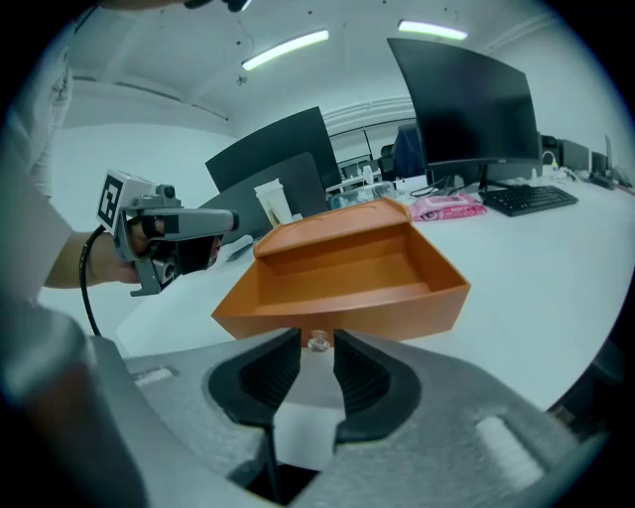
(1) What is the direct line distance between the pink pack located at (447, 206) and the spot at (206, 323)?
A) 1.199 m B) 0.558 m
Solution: B) 0.558 m
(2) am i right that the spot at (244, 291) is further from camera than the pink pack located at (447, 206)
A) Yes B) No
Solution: B) No
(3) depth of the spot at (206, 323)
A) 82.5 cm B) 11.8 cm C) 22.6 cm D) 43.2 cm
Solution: C) 22.6 cm
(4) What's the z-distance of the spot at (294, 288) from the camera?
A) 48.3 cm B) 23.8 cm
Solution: B) 23.8 cm
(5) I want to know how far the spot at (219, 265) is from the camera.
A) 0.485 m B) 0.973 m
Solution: A) 0.485 m
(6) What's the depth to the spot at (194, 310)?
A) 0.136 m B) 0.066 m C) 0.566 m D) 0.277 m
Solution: D) 0.277 m
